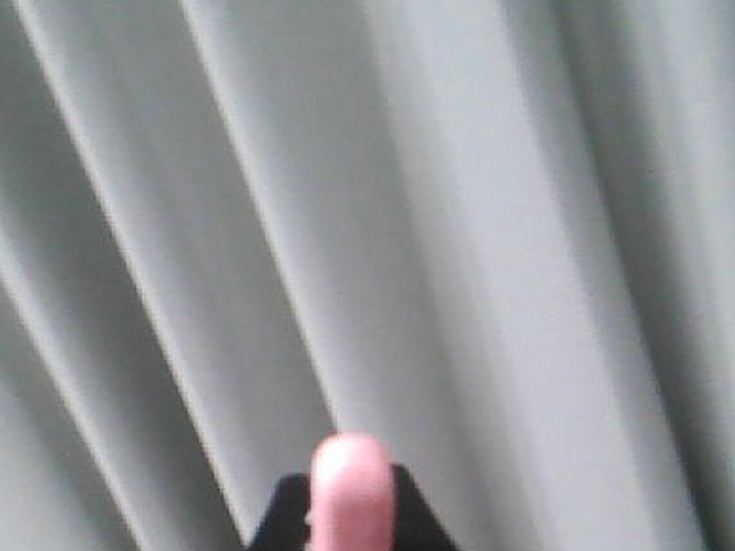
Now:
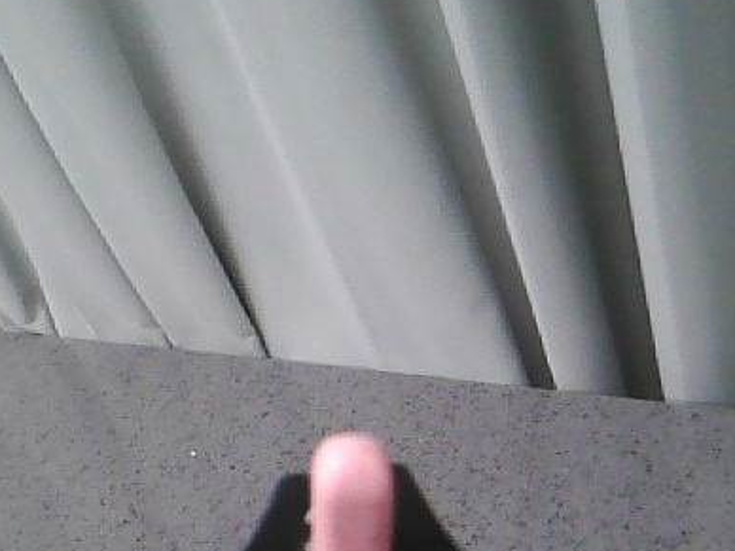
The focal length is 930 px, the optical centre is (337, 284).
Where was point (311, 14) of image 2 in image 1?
[3, 479]
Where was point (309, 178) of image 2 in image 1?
out of view
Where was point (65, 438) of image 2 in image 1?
out of view
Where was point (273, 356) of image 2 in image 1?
out of view
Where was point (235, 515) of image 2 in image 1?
out of view
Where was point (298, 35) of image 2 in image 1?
out of view
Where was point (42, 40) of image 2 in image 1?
out of view
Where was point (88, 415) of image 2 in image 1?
out of view
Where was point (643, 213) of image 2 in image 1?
out of view
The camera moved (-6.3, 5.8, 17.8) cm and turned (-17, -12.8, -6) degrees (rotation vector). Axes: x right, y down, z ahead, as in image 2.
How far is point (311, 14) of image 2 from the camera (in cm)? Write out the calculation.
Match in image 1: (3, 479)
Lens distortion: small
With the camera's turn undone = (3, 479) rotated by (17, 12.8, 6) degrees = (224, 174)
Disparity in y = 174 - 14 = 160 px
Pixels from centre = 174 - 284 = -110 px
Depth = (focal length × move down - pixels from centre × move ahead) / disparity = (930 × 5.8 - (-110) × 17.8) / 160 = (5394 - (-1958)) / 160 = 7352 / 160 = 46.0 cm
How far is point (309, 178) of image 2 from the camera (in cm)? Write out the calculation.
Match in image 1: out of view, so can't triangulate
Depth by eye ≈ 52.8 cm
